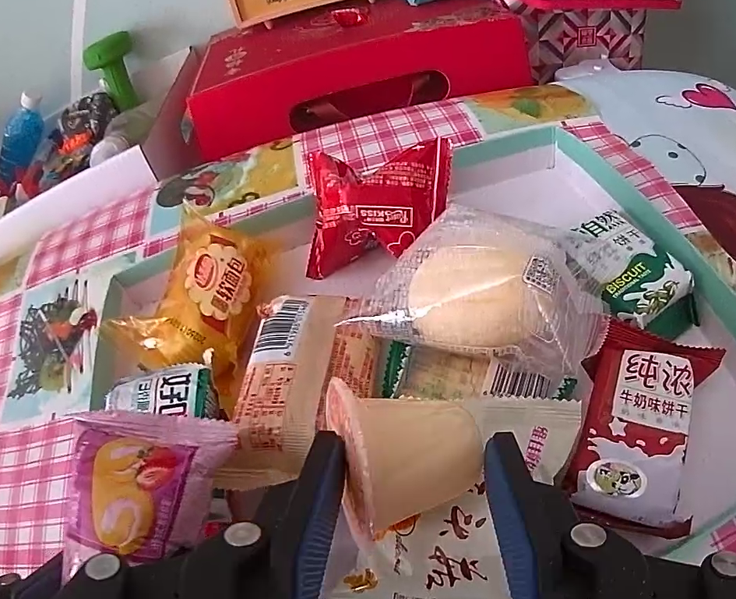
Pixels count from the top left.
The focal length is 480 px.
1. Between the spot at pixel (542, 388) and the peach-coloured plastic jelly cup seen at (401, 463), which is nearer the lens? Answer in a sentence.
The nearer one is the peach-coloured plastic jelly cup seen at (401, 463).
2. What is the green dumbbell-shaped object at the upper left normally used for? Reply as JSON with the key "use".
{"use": "lifting as a hand weight for exercise"}
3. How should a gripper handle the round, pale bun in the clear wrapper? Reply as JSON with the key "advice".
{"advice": "Grip it gently so that the soft-looking food isn't crushed, and avoid tearing the thin clear wrapper."}
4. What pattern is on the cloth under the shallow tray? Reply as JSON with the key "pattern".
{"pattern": "pink and white checks, with patches of printed pictures"}
